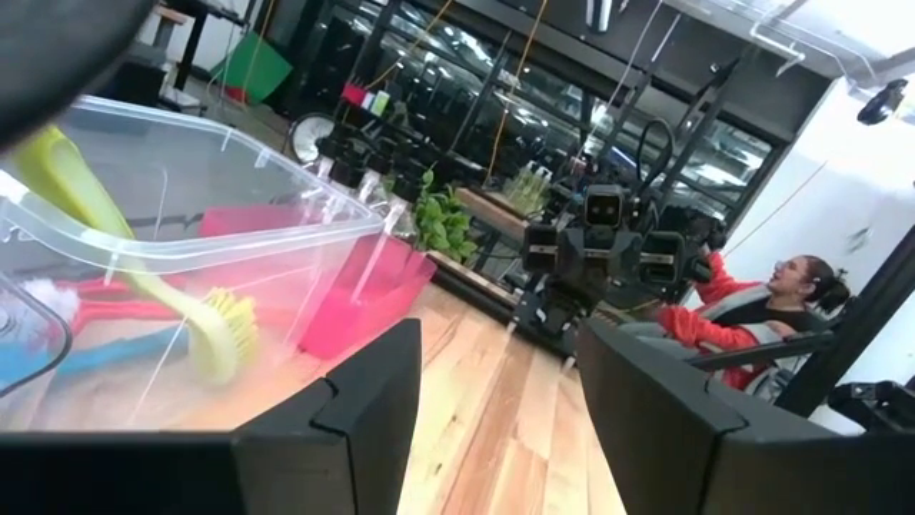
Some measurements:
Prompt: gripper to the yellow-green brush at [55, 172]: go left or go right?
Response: left

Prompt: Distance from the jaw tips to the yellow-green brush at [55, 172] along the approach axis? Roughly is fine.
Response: ~3 inches

